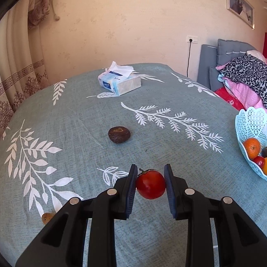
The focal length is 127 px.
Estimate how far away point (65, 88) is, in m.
0.386
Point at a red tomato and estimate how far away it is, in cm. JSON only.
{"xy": [151, 185], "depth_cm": 10.4}
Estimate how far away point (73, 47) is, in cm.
71.9
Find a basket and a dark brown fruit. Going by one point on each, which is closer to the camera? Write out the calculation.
Basket: pixel (255, 121), depth ≈ 24.7 cm
Dark brown fruit: pixel (119, 134), depth ≈ 22.4 cm
Compare the depths: 22.4 < 24.7
Closer: dark brown fruit
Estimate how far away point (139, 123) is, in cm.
27.5
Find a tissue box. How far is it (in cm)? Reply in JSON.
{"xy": [120, 82], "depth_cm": 33.3}
